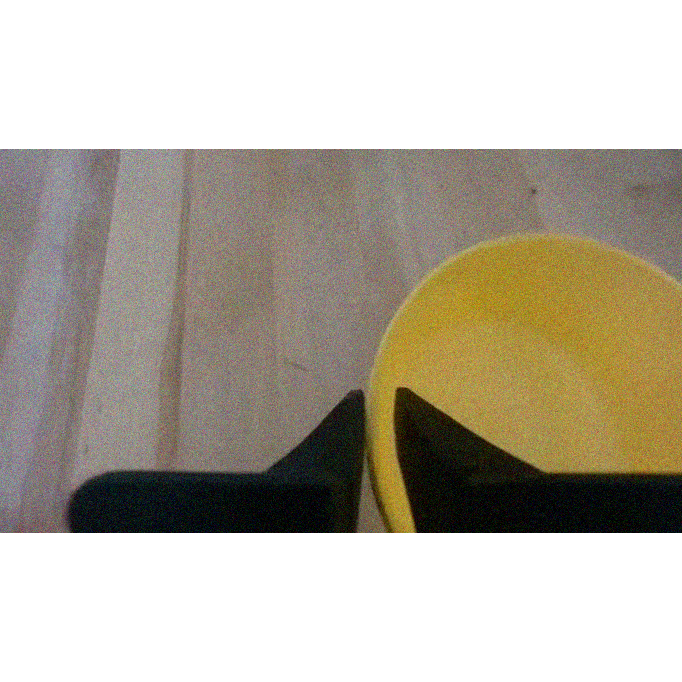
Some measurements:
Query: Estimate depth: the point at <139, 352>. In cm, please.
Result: About 17 centimeters
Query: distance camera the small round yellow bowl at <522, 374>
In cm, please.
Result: About 13 centimeters
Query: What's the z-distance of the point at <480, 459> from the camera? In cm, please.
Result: About 6 centimeters
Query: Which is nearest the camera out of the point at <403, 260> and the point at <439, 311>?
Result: The point at <439, 311>
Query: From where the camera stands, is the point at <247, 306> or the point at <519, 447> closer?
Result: The point at <519, 447>
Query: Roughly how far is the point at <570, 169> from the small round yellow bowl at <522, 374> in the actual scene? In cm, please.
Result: About 13 centimeters
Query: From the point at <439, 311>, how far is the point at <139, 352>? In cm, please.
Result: About 15 centimeters
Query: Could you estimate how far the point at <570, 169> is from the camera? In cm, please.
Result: About 19 centimeters
